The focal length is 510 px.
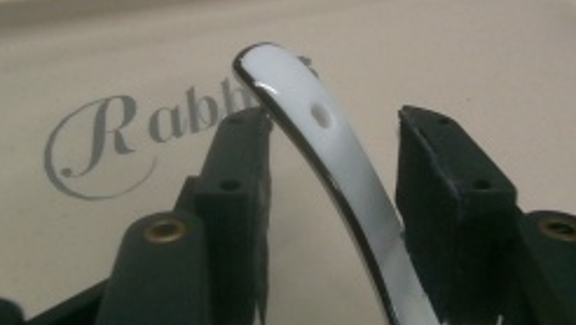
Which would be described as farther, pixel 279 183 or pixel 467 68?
pixel 467 68

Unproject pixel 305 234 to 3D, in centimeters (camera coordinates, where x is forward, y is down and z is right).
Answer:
(15.1, 2.1, 0.5)

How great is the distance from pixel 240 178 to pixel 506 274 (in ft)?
0.14

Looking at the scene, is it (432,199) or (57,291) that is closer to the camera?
(432,199)

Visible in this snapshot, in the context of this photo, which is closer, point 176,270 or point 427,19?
point 176,270

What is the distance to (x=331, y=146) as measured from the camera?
0.09 meters

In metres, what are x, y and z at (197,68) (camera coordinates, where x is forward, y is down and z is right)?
(0.171, -0.032, -0.031)

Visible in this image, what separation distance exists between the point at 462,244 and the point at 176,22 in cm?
13.7

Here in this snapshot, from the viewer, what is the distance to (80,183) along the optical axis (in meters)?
0.13

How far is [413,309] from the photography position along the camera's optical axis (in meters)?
0.09

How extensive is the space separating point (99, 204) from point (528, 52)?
0.23 meters

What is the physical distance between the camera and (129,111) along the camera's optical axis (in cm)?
15.2

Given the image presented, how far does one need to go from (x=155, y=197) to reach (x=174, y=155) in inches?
0.60

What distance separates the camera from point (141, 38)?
0.17m

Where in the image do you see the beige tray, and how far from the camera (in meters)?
[1, 106], 0.137 meters

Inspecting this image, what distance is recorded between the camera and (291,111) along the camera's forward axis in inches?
3.33

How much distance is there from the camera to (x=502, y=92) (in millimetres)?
234

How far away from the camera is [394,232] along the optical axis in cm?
9.0
